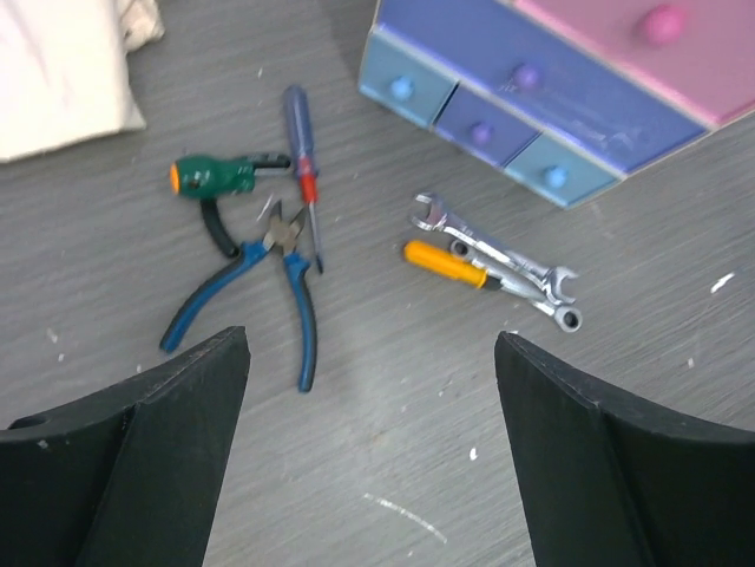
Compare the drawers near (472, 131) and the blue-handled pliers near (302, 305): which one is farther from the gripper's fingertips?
drawers
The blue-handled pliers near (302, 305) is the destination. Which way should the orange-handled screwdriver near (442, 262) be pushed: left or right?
left
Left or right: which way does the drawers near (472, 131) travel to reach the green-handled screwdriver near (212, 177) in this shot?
left
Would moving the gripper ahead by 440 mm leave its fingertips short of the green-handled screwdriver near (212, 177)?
no
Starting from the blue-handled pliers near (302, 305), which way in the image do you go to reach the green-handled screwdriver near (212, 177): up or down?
up
